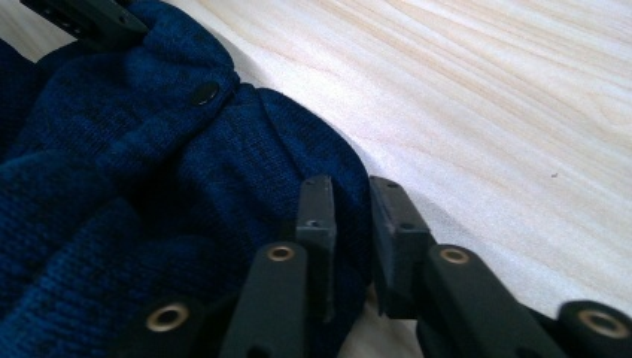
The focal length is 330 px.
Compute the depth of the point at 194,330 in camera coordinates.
It's about 5.2 centimeters away.
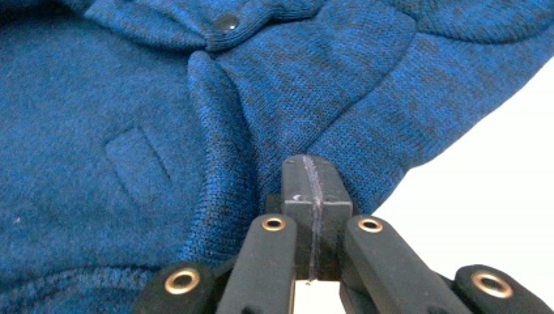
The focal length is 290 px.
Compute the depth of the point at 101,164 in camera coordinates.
It's about 10.7 centimeters away.
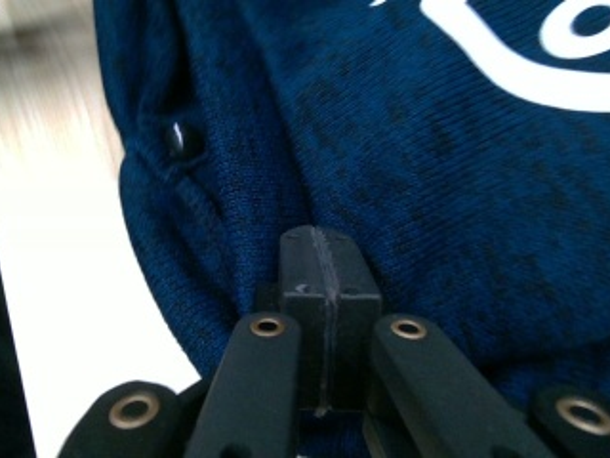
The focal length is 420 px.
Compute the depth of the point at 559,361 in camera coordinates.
It's about 9.5 centimeters away.
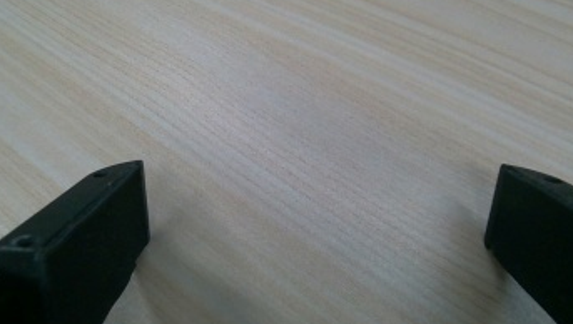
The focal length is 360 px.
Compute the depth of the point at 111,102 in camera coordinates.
It's about 11.9 centimeters away.
